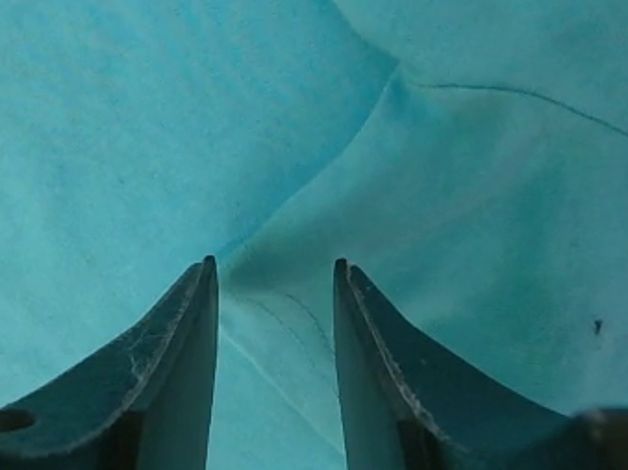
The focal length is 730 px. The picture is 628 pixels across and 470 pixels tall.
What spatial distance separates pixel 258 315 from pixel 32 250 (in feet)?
0.18

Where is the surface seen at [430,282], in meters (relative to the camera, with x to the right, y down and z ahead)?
(0.026, 0.010, 0.165)

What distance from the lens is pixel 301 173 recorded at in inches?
6.23

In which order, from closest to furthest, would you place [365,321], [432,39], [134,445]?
1. [134,445]
2. [365,321]
3. [432,39]

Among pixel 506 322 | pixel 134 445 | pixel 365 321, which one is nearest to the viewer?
pixel 134 445

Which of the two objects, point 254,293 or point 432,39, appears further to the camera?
point 254,293

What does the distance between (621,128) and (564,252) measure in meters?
0.03

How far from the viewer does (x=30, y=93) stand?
15.4 cm

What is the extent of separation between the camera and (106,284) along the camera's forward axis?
0.566 feet

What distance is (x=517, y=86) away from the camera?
145 mm

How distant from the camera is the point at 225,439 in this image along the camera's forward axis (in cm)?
18.9

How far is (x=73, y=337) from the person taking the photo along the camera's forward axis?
17.9 cm

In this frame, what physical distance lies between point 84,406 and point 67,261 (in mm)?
98

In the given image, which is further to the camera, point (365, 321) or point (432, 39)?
point (432, 39)

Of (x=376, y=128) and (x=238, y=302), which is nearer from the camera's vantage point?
(x=376, y=128)

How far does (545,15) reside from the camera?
139 millimetres

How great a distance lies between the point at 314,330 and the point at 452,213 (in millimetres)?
44

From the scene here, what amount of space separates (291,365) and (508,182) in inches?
2.67

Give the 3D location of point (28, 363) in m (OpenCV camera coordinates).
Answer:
(-0.073, 0.033, 0.183)

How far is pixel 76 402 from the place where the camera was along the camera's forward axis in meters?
0.08

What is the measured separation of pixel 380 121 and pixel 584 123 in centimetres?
4.1

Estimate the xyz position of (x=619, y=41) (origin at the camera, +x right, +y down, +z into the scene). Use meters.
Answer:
(0.059, -0.038, 0.141)

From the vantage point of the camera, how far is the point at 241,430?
7.39 inches
